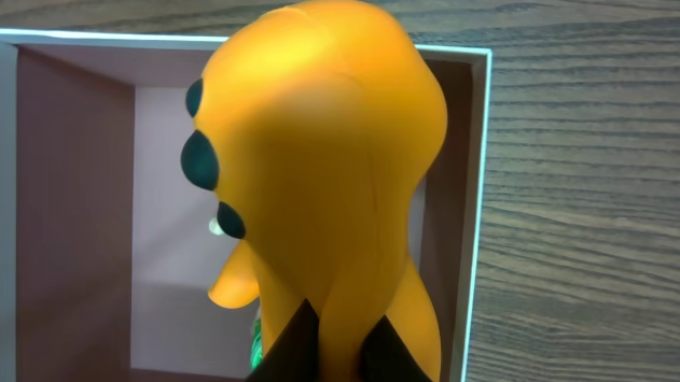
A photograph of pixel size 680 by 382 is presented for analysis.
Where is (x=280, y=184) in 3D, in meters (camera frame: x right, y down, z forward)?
(-0.013, -0.001, 0.075)

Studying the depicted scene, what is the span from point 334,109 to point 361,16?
22mm

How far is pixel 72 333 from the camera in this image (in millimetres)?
179

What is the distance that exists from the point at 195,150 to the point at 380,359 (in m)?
0.060

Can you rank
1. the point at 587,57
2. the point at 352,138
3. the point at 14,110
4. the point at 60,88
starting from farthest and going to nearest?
the point at 587,57, the point at 60,88, the point at 14,110, the point at 352,138

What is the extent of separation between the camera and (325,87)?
0.230ft

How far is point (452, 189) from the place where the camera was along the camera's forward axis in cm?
15.5

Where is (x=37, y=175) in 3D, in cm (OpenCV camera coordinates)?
(-13.5, -0.7, 15.2)

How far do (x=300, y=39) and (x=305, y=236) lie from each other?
0.041m

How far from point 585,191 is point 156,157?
26.5 cm

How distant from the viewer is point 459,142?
0.472 ft

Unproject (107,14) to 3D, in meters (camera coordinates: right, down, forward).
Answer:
(-0.148, -0.112, 0.218)

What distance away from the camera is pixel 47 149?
15.6 centimetres

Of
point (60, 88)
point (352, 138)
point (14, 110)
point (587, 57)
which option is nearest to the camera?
point (352, 138)

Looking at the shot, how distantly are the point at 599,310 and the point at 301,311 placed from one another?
21.8cm

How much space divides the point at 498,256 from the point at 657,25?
160 millimetres

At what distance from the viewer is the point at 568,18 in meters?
0.204

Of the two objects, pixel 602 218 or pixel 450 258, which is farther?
pixel 602 218

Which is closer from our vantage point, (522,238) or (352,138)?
(352,138)

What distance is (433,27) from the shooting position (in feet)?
0.683

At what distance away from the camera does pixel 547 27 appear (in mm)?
205

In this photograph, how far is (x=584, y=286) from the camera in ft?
0.700

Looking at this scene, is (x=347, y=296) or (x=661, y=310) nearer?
(x=347, y=296)
